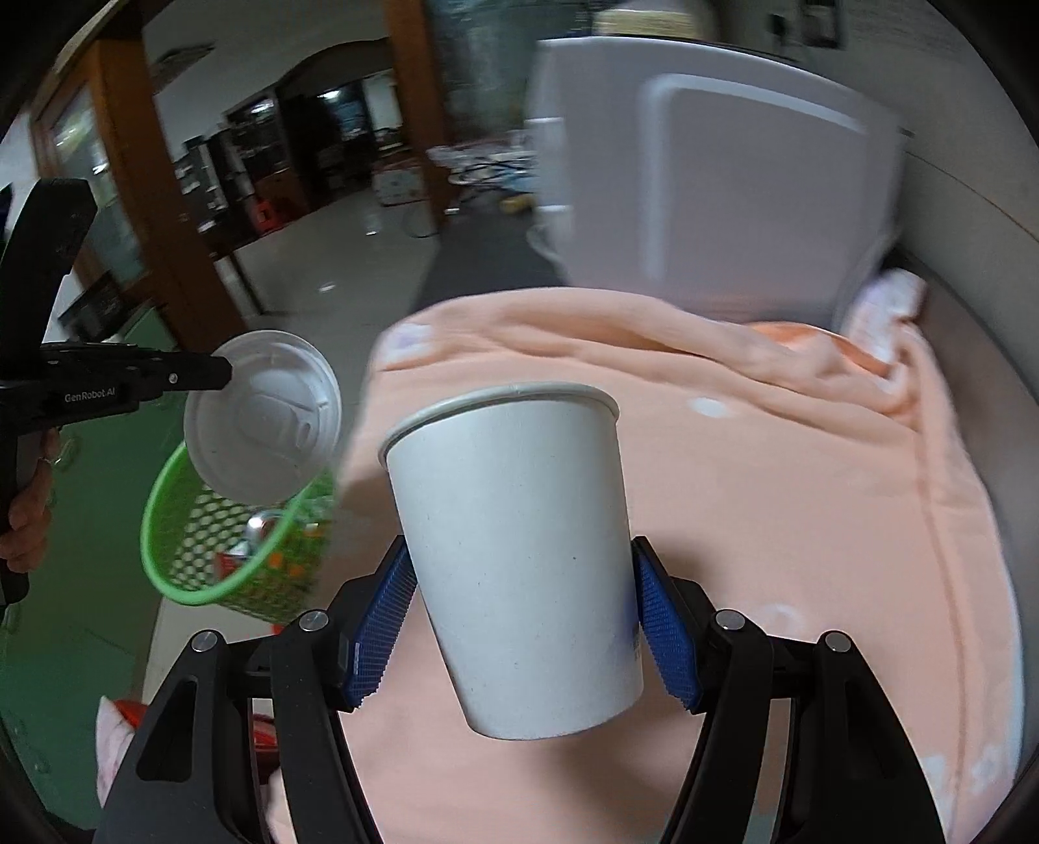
How far should the jaws open to grab the white paper cup located at (506, 482)? Answer: 5.3 cm
In terms of distance to the camera, which is greater: the peach blanket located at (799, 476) or the white paper cup located at (506, 482)? Answer: the peach blanket
what depth is the round white lid located at (261, 437) at Answer: 18.3 cm
What's the straight distance from the round white lid located at (261, 437) over to the white paper cup located at (506, 482)? Answer: 16.7 cm
